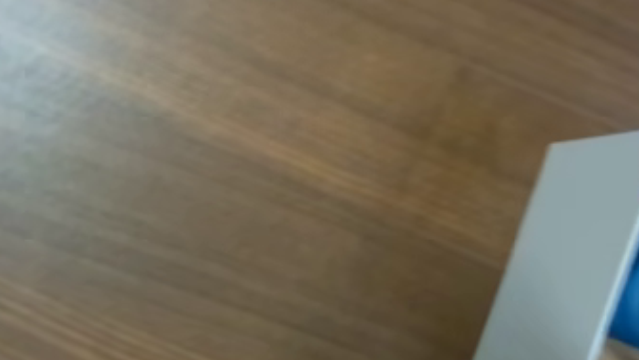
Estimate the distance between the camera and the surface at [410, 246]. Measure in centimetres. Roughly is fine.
37

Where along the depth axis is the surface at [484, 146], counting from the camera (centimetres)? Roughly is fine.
38

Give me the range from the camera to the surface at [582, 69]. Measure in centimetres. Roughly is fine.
39

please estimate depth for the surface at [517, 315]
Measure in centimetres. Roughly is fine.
35

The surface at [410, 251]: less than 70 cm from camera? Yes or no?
yes

